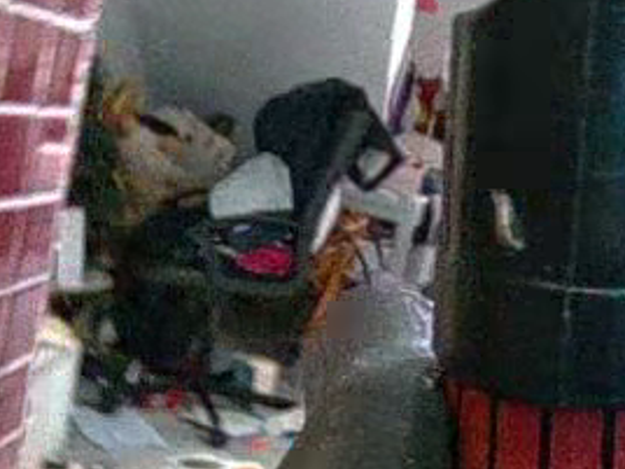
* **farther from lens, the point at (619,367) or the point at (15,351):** the point at (15,351)
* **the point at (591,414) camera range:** 7 centimeters
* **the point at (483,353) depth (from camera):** 7 centimeters
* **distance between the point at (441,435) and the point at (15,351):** 49 centimeters
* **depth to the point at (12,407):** 54 centimeters
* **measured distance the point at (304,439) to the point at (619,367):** 3 centimeters
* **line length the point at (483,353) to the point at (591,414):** 1 centimeter
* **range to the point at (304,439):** 8 centimeters
